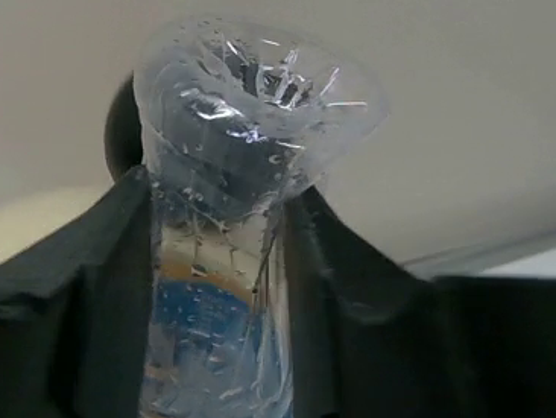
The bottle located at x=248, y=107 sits 1.0 in from the gripper's fingertips.
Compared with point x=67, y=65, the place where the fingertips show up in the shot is lower.
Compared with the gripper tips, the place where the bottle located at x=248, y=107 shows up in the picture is higher.
